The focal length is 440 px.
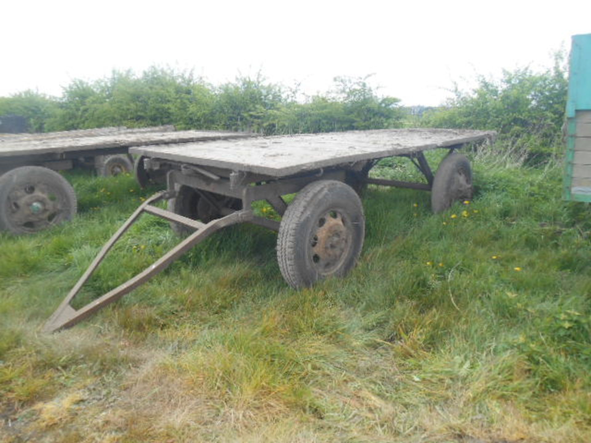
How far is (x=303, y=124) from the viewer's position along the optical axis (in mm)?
8773

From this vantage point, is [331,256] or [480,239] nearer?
[331,256]

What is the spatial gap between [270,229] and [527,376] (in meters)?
2.62

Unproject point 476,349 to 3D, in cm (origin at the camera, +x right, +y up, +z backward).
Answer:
(107, -76, -258)

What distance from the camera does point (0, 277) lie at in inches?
145

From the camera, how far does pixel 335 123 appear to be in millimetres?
8633

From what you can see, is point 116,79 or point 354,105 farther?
point 116,79

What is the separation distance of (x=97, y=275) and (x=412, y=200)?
12.2ft

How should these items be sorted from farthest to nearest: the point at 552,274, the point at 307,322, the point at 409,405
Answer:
the point at 552,274 > the point at 307,322 > the point at 409,405

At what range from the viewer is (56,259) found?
4.06 meters

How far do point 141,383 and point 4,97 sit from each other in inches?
575

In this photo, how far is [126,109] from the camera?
10.4 meters

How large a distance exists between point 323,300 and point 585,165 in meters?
2.19

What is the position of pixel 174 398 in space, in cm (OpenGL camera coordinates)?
(-63, -91, -225)

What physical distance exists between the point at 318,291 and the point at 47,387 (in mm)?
1778

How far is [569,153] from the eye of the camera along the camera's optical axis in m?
3.28

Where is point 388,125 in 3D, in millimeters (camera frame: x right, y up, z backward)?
(1764, 1811, -8266)

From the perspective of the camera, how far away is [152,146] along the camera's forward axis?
4.48 metres

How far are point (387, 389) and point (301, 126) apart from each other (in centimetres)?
703

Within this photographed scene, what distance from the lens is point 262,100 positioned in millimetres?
9484

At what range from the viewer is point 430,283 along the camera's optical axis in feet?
10.8

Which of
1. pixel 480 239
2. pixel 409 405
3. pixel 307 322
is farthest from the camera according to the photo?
pixel 480 239

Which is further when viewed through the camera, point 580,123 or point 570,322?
point 580,123
